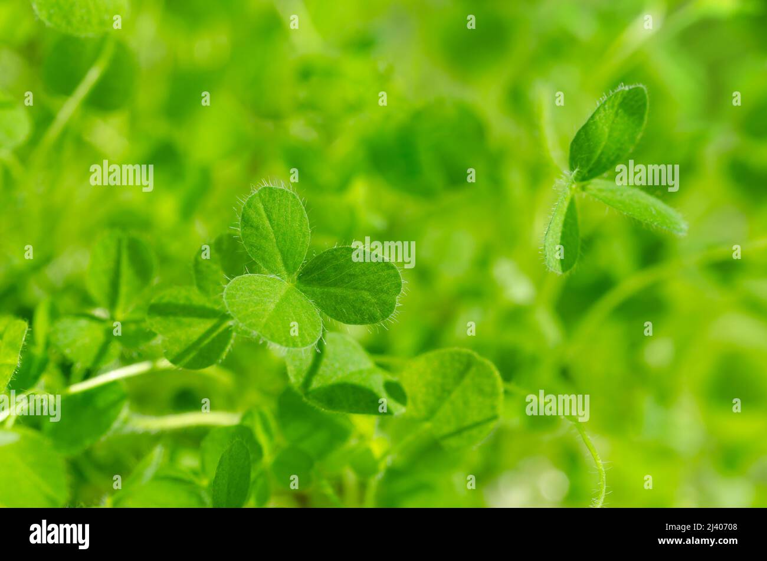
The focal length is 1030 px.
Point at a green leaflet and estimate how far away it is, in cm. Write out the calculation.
Position in the image: (340, 377)
Opposite edges: (288, 353), (400, 406)
Span in pixels = sqrt((400 - 288)^2 + (406 - 353)^2) = 124 px
Physical span ≈ 1.2 cm
Depth = focal length * physical span / span in pixels = 1030 * 1.2 / 124 = 10.0 cm
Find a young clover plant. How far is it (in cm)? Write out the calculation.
Position in the image: (597, 161)
Opposite edges: (566, 271), (639, 84)
Span in pixels = sqrt((639 - 566)^2 + (271 - 84)^2) = 201 px
Physical span ≈ 2.0 cm
Depth = focal length * physical span / span in pixels = 1030 * 2.0 / 201 = 10.2 cm
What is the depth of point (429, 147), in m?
0.134
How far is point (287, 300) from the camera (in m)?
0.099
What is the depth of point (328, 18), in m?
0.157
